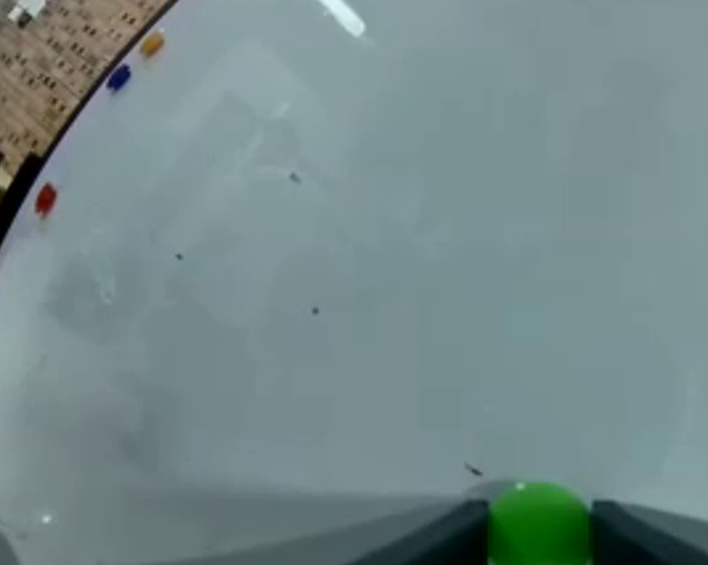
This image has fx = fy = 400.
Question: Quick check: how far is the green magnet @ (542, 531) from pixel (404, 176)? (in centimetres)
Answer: About 13.3 cm apart.

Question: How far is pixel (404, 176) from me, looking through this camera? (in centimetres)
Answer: That's 15.8 cm.

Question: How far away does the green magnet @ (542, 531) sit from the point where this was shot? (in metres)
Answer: About 0.090 m.

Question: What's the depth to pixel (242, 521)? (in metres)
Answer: 0.145 m, roughly.

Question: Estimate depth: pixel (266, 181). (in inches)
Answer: Pixel (266, 181) sits about 7.9 in away.

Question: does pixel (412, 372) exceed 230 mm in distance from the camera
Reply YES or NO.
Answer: NO.

